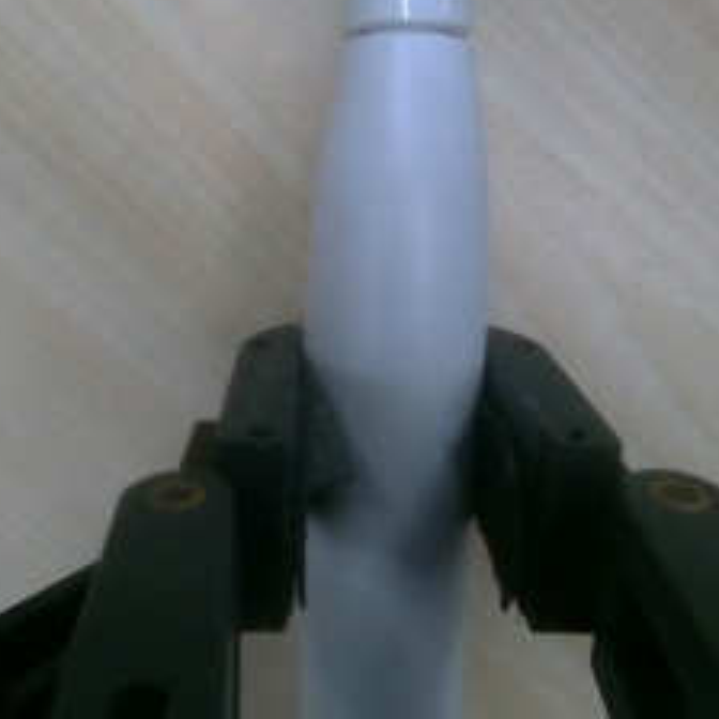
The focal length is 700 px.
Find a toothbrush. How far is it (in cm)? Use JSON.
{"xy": [393, 335], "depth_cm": 8.5}
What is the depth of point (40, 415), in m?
0.123
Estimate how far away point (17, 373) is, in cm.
12.2
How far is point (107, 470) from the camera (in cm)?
12.5
